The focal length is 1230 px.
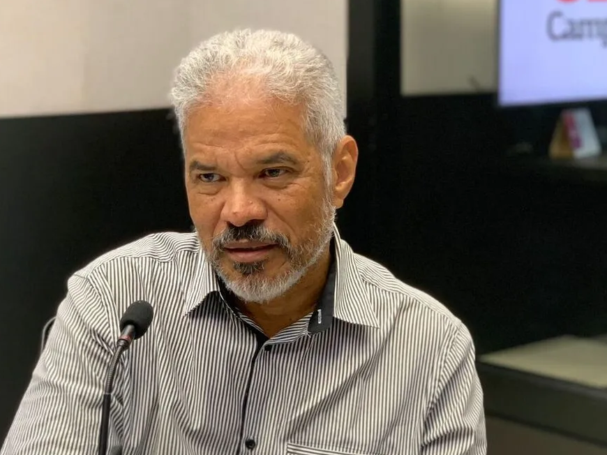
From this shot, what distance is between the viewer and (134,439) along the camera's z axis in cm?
168

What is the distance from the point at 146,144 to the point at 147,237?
1.85 meters

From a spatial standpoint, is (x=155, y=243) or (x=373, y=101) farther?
(x=373, y=101)

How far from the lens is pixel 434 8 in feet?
11.6

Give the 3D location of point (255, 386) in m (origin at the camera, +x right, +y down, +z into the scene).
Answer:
(-0.06, 0.21, 1.66)

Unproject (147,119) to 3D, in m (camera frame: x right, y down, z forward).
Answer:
(-0.46, -0.32, 3.67)

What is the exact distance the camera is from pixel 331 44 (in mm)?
3619

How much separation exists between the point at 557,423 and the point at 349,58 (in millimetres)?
1193

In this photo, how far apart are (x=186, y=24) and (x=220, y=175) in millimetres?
2437

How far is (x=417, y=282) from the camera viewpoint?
3.69 metres

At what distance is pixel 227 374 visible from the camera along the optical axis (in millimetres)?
1673

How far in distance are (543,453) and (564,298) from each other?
1.54ft

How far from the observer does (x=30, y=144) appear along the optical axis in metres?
3.43

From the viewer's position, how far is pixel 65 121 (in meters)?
3.49

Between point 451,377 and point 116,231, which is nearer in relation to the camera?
point 451,377

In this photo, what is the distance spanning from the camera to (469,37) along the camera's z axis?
3.49m

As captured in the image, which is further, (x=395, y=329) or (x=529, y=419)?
(x=529, y=419)

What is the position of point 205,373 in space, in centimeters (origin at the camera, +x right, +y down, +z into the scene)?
(-13, 20, 168)

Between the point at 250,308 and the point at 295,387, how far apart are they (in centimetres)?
13

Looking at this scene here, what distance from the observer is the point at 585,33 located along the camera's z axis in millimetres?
3276

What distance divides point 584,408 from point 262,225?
1.92 metres
